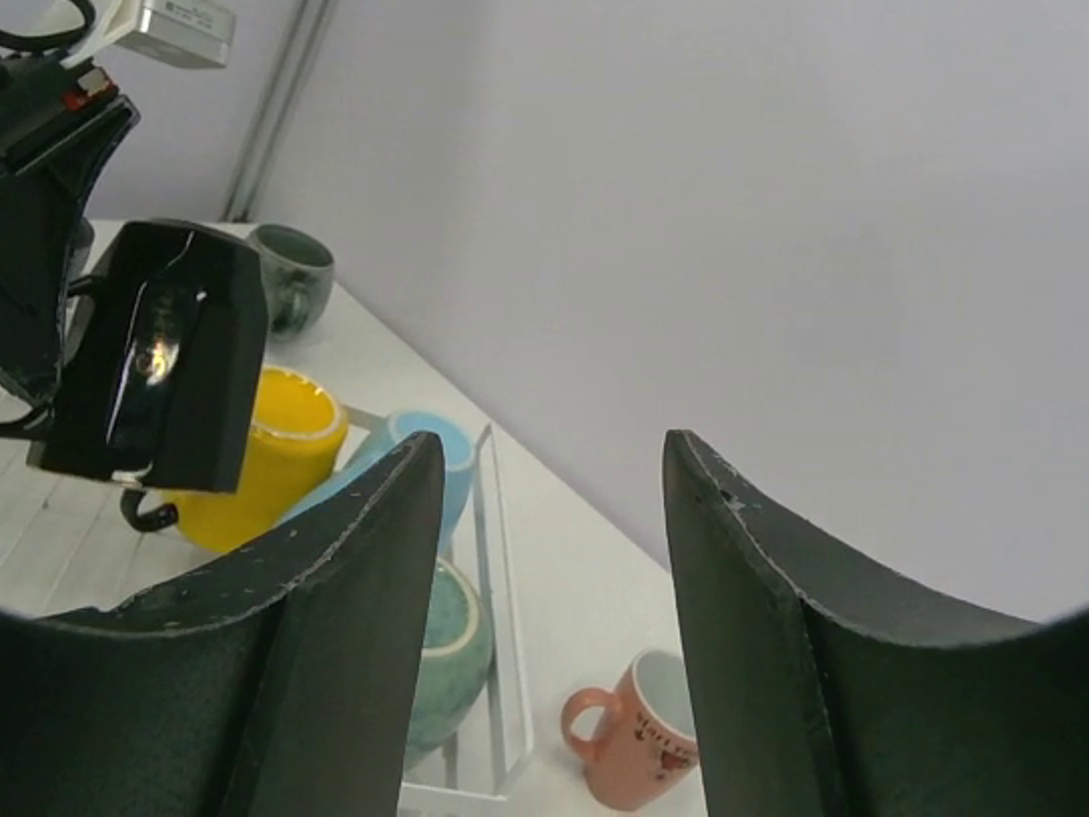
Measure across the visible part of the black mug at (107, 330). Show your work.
True span ≈ 10.3 cm
Endpoints: (79, 474), (128, 224)
Span in pixels = √((128 − 79)² + (474 − 224)²) = 255 px
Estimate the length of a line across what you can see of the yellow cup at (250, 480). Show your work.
True span ≈ 10.8 cm
Endpoints: (202, 544), (321, 390)
Span in pixels = √((321 − 202)² + (544 − 390)²) = 195 px
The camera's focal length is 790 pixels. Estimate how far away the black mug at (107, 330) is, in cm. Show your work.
Depth = focal length × true span ÷ span in pixels = 790 × 10.3 ÷ 255 = 31.9 cm
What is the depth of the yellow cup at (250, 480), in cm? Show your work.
Depth = focal length × true span ÷ span in pixels = 790 × 10.8 ÷ 195 = 43.8 cm
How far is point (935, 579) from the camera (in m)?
0.65
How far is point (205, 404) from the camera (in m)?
0.32
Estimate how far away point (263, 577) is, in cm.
8.1
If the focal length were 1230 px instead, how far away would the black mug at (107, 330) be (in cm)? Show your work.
Depth = focal length × true span ÷ span in pixels = 1230 × 10.3 ÷ 255 = 49.7 cm
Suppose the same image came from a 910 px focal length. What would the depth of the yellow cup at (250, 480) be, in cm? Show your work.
Depth = focal length × true span ÷ span in pixels = 910 × 10.8 ÷ 195 = 50.4 cm
